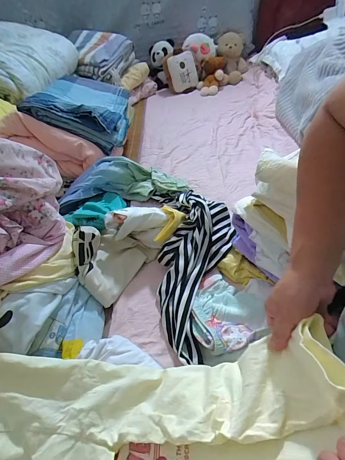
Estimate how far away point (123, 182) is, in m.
0.718
